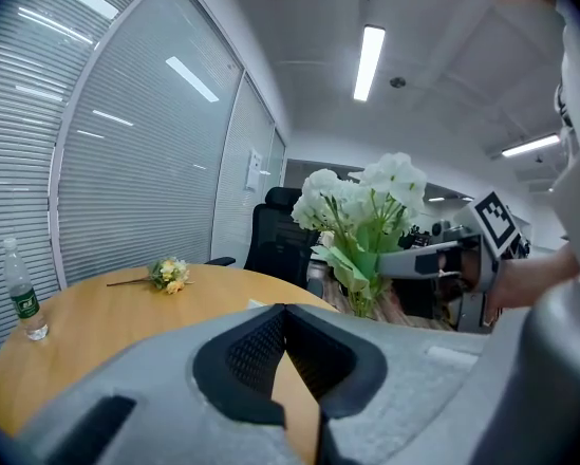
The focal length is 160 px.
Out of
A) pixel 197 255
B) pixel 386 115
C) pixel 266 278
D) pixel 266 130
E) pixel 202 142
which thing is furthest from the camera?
pixel 386 115

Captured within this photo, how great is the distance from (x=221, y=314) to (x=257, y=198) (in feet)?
6.181

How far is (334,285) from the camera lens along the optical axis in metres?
2.459

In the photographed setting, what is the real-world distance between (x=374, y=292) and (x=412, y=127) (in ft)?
13.814

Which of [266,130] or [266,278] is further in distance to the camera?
[266,130]

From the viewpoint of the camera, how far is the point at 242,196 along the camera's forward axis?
5.690 ft

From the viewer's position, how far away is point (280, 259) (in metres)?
1.073

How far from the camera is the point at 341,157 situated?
119.06 inches

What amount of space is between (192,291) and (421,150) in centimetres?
430.9

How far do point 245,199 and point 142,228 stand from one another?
124.7 cm

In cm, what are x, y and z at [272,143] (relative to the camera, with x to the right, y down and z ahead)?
(-27.2, -138.4, 225.1)

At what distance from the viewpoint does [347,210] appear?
0.510 feet

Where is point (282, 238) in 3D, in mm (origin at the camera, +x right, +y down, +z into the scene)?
(-51, 40, 1092)

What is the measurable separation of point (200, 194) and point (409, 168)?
4.146ft

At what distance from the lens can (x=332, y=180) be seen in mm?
149

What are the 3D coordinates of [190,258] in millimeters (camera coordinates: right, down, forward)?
(-765, 205, 1101)

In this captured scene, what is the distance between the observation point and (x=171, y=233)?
2.897 feet

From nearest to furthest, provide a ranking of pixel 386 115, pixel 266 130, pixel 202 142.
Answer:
pixel 202 142 → pixel 266 130 → pixel 386 115

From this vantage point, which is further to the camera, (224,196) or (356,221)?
(224,196)

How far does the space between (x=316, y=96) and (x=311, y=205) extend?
12.615 feet

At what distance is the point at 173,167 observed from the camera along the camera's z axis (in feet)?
2.584

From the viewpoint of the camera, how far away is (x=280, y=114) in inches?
88.96

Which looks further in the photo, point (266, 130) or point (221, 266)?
point (266, 130)
